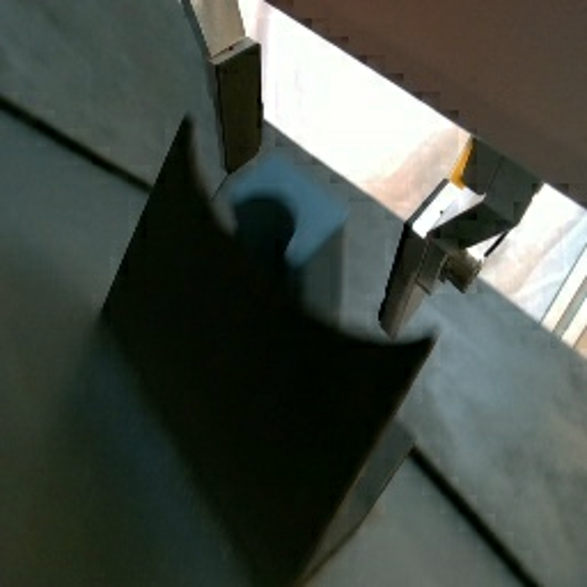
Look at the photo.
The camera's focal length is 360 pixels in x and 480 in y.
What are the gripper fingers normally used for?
They are used to grasp and hold objects.
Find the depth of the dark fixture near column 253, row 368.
Around 0.118 m.
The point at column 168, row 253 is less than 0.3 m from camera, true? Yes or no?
Yes.
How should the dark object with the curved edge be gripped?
Firmly, by its flat opposite sides
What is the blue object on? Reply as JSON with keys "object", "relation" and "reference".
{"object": "blue object", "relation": "on", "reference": "grey surface"}
